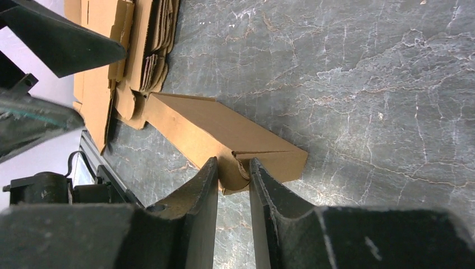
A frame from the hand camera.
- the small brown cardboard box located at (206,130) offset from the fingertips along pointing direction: 2.6 centimetres
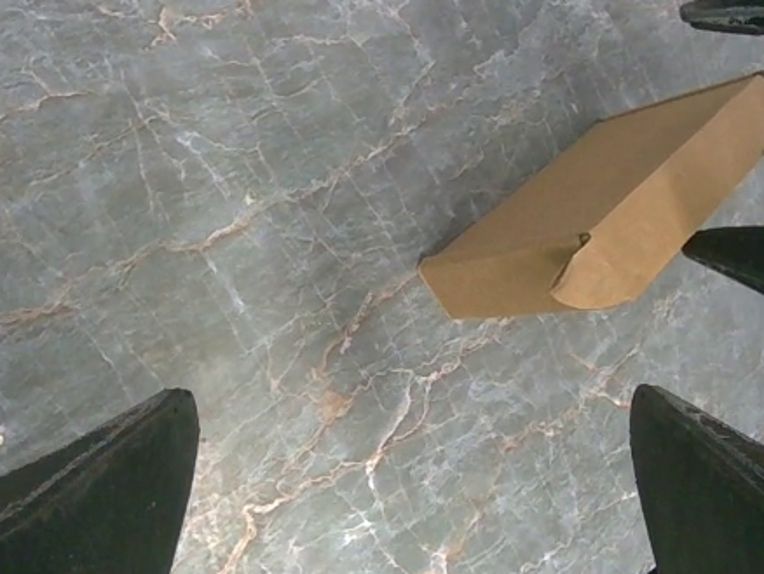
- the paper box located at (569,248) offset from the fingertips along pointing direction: 8.1 centimetres
